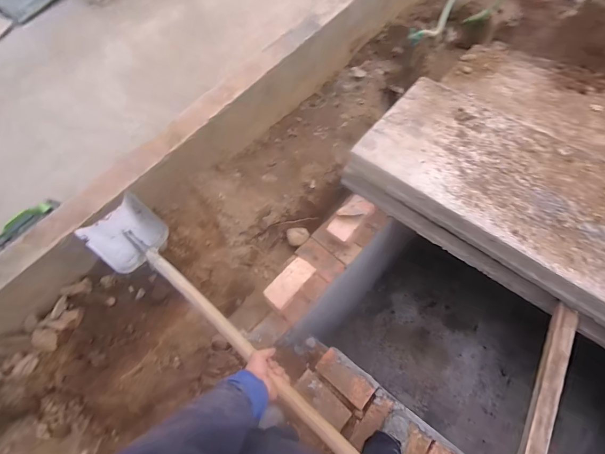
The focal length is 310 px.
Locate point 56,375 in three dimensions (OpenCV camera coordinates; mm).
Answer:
(-891, 536, 1087)

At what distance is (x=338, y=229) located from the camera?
4.899ft

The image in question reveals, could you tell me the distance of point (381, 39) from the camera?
1973 millimetres

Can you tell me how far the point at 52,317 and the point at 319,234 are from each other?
3.730ft

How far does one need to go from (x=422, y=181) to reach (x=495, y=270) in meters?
0.496

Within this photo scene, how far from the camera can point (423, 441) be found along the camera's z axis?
43.73 inches

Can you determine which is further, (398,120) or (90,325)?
(398,120)

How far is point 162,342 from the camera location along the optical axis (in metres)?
1.114

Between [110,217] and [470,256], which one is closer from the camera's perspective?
[110,217]

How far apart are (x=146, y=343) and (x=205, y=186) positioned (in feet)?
2.339

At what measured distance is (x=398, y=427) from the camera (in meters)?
1.130

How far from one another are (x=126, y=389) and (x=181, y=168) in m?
0.872

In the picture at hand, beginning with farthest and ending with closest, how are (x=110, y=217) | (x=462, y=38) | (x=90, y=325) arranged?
(x=462, y=38) > (x=90, y=325) > (x=110, y=217)

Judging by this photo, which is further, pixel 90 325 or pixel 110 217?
pixel 90 325

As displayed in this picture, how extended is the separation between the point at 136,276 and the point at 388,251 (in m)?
2.010

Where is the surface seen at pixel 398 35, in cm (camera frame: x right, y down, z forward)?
(56.4, -113.1, 188.5)

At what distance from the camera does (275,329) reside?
135.2 cm

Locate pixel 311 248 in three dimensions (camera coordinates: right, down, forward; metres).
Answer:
(0.044, 0.110, 1.531)

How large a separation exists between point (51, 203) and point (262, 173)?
2.922ft

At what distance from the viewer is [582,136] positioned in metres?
1.538

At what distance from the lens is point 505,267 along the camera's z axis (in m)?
1.299

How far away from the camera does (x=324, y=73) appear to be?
180.3cm

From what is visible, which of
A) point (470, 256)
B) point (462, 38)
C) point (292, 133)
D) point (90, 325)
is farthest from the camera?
point (462, 38)
